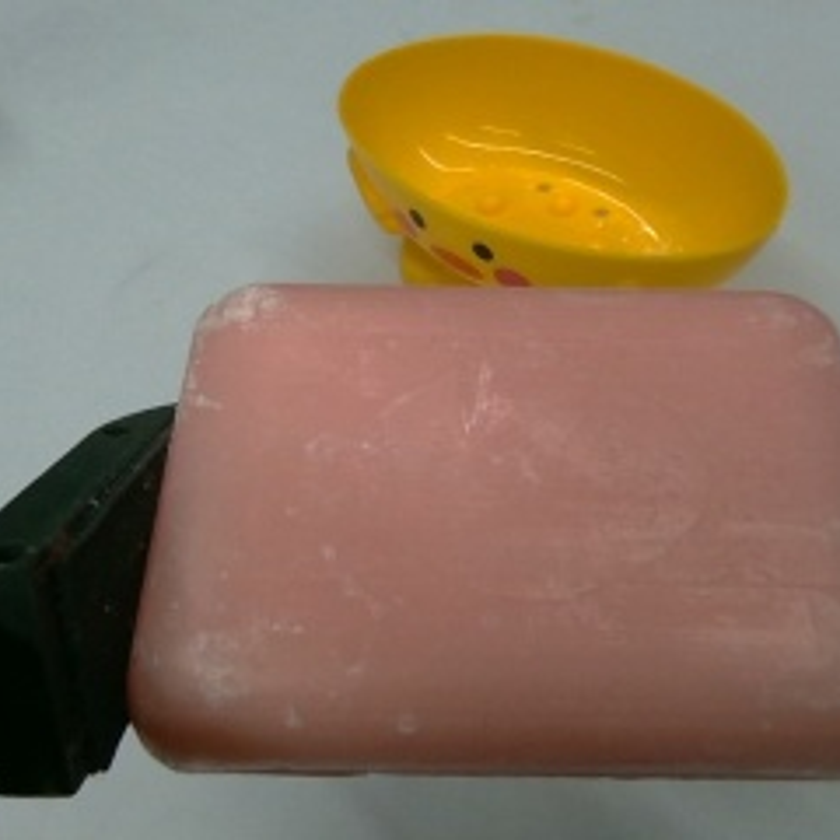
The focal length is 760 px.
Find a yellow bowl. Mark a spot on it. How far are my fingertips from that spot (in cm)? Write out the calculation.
Where the fingertips would meet: at (503, 463), depth ≈ 11.2 cm
Yellow bowl: at (561, 169), depth ≈ 22.4 cm
Ahead = object depth - fingertip depth = 22.4 - 11.2 = 11.2 cm
Right of the fingertips ≈ 2.6 cm
Down from the fingertips ≈ -8.0 cm
Total distance = sqrt(ahead^2 + right^2 + down^2) = sqrt(11.2^2 + 2.6^2 + (-8.0)^2) = 14.0 cm
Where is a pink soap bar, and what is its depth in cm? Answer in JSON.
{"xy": [530, 551], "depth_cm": 7.1}
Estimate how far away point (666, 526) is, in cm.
7.2
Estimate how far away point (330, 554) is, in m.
0.071
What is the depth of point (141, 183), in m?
0.294
